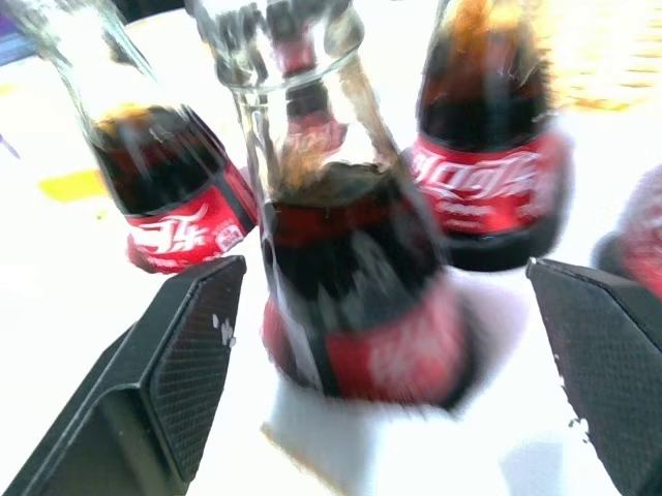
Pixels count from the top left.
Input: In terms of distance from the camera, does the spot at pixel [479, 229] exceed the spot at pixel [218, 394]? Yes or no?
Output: Yes
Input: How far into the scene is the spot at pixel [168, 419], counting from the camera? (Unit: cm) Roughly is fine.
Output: 6
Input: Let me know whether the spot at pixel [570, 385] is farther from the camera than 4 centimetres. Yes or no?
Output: Yes
